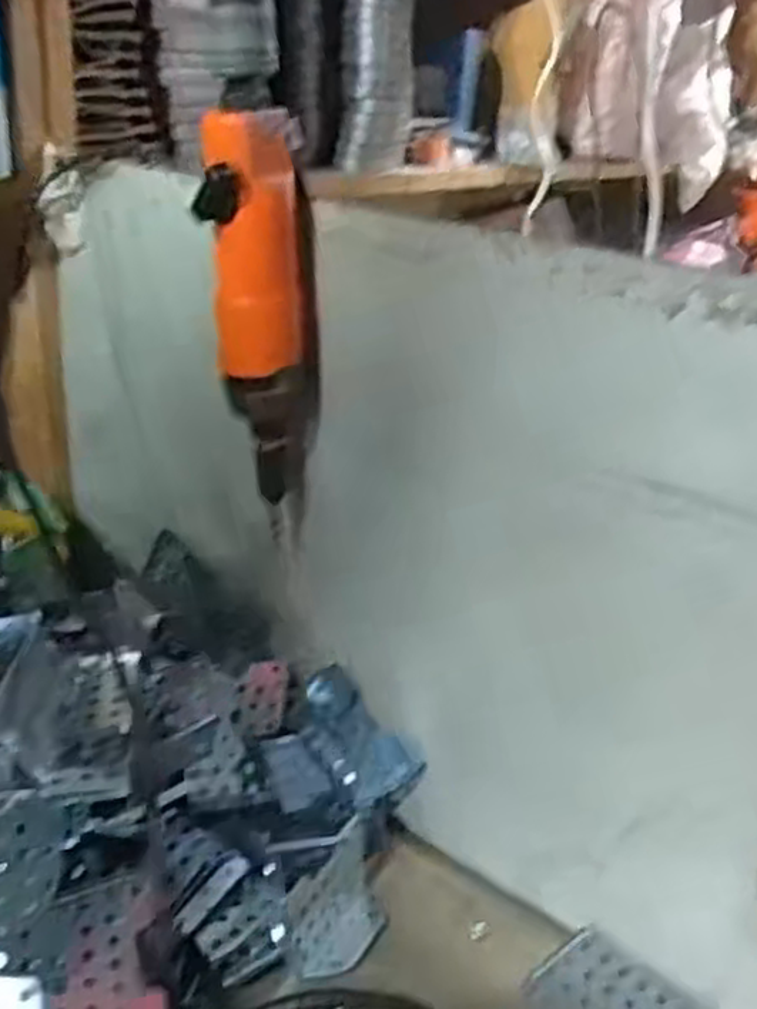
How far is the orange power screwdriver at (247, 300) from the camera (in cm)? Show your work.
Edge pixels: (222, 108), (297, 539)
Actual size parallel to the image plane ≈ 21.2 cm
Apparent size = √((297 - 222)² + (539 - 108)²) = 437 px
Focal length ≈ 990 px
Depth = focal length · actual size / apparent size = 990 · 21.2 / 437 = 48.0 cm
